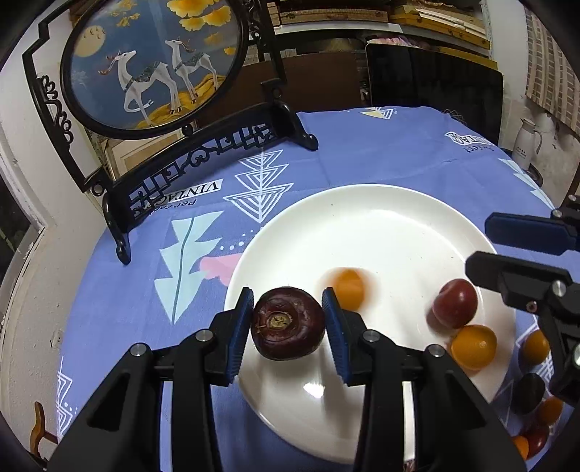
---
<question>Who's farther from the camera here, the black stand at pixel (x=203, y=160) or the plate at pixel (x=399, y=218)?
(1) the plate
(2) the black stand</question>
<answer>(2) the black stand</answer>
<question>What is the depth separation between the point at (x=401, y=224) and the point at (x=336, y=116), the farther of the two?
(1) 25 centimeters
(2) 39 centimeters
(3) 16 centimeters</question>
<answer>(1) 25 centimeters</answer>
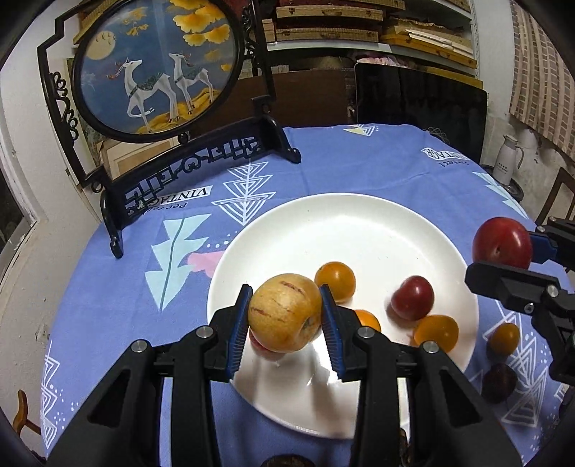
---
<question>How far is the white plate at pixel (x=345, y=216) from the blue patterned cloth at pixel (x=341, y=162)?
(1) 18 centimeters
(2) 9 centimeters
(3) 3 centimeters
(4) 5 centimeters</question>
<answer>(1) 18 centimeters</answer>
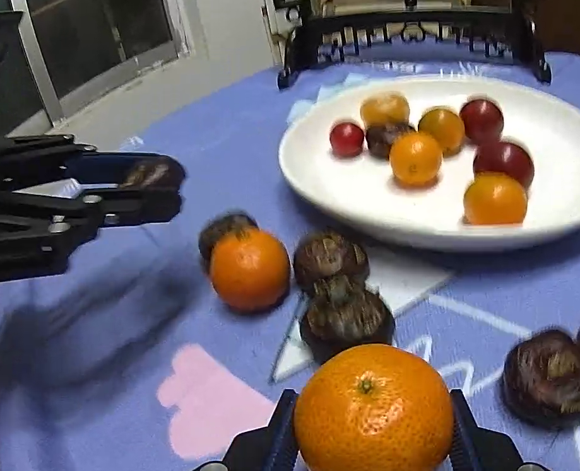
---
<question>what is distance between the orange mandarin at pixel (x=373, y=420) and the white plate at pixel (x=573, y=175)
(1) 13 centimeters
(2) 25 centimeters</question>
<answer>(2) 25 centimeters</answer>
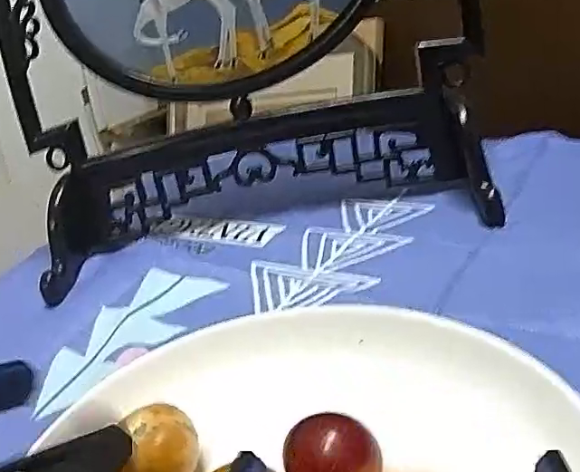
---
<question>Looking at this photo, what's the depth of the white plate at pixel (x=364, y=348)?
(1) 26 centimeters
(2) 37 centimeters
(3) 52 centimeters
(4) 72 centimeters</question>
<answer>(1) 26 centimeters</answer>
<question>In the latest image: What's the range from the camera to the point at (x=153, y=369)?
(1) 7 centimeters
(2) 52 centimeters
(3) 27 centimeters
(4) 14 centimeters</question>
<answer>(3) 27 centimeters</answer>
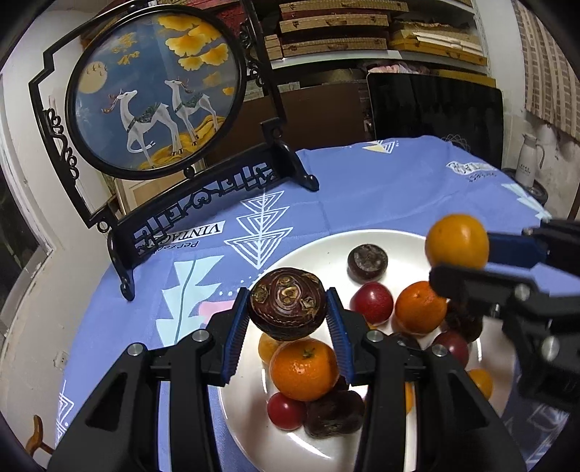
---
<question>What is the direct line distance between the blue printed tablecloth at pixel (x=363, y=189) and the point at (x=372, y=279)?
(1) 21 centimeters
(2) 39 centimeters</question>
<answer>(1) 21 centimeters</answer>
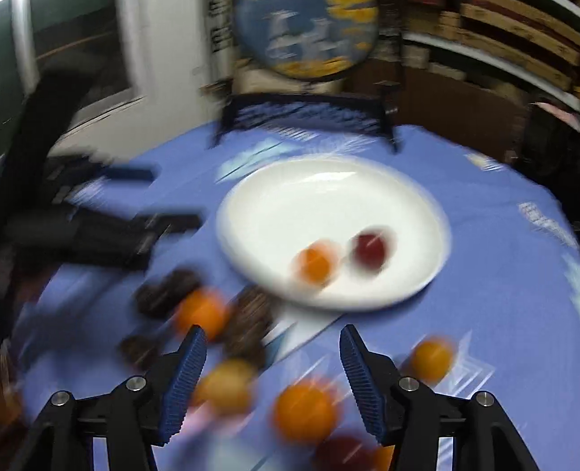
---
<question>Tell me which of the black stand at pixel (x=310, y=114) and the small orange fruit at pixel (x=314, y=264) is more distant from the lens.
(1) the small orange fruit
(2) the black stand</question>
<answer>(2) the black stand</answer>
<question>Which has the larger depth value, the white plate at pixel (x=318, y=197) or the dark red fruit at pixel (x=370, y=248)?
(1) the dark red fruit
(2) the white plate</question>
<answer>(2) the white plate</answer>
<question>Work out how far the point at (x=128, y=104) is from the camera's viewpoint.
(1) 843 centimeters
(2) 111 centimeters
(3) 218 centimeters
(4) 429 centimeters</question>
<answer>(2) 111 centimeters</answer>
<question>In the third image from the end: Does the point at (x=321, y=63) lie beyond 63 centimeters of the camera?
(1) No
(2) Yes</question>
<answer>(2) Yes</answer>
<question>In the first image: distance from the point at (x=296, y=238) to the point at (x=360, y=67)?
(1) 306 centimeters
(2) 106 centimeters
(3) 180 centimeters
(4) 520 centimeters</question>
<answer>(2) 106 centimeters</answer>
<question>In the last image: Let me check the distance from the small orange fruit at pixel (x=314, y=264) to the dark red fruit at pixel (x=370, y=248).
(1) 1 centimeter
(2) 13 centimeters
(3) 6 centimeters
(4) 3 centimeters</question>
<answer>(3) 6 centimeters</answer>
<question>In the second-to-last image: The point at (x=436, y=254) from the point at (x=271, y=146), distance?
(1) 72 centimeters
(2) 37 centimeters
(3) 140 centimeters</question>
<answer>(2) 37 centimeters</answer>
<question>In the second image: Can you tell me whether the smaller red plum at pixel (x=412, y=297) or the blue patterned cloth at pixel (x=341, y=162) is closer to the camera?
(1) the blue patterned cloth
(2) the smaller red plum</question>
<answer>(2) the smaller red plum</answer>
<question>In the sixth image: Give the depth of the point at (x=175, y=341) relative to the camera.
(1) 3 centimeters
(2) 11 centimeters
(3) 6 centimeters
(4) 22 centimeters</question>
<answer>(4) 22 centimeters</answer>
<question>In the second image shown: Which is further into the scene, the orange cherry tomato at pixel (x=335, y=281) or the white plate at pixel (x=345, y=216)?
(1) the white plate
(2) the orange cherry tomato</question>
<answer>(1) the white plate</answer>
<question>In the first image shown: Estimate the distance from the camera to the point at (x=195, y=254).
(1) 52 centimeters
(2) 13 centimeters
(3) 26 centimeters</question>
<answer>(3) 26 centimeters</answer>
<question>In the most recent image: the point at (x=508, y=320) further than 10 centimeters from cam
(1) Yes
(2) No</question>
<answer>(1) Yes</answer>
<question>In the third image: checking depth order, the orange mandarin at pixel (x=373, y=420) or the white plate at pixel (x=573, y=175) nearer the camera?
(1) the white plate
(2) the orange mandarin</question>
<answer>(2) the orange mandarin</answer>
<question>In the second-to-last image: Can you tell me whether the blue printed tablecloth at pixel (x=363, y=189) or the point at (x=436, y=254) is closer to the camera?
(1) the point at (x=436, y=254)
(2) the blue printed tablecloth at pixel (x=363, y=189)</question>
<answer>(1) the point at (x=436, y=254)</answer>
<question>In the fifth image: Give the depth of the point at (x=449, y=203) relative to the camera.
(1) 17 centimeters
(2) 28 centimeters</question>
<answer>(2) 28 centimeters</answer>
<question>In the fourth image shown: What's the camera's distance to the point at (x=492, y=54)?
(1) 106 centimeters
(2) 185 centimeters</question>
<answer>(1) 106 centimeters</answer>
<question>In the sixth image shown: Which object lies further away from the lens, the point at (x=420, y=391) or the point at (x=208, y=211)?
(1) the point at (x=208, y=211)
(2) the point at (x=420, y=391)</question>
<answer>(1) the point at (x=208, y=211)</answer>
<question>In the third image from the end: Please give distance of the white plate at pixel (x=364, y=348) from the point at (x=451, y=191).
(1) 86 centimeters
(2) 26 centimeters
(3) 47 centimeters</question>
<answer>(2) 26 centimeters</answer>
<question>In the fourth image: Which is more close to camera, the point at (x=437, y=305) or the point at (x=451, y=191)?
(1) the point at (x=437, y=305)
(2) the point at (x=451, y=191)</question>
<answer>(1) the point at (x=437, y=305)</answer>
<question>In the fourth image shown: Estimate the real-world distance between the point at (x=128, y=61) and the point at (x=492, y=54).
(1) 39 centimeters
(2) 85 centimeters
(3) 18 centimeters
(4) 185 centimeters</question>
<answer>(2) 85 centimeters</answer>
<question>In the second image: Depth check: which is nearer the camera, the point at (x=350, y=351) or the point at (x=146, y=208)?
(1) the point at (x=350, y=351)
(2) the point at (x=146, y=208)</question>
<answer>(1) the point at (x=350, y=351)</answer>
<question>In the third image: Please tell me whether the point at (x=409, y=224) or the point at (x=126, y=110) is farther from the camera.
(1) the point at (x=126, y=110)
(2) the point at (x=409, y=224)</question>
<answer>(1) the point at (x=126, y=110)</answer>
